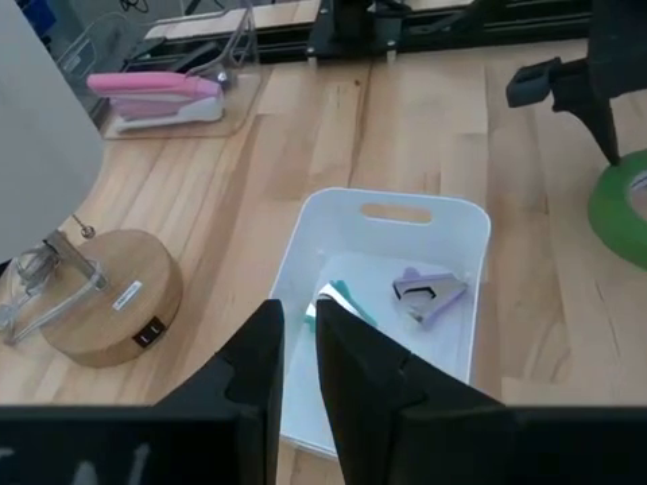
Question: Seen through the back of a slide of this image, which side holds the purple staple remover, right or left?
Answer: Left

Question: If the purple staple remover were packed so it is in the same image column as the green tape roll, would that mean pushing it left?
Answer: No

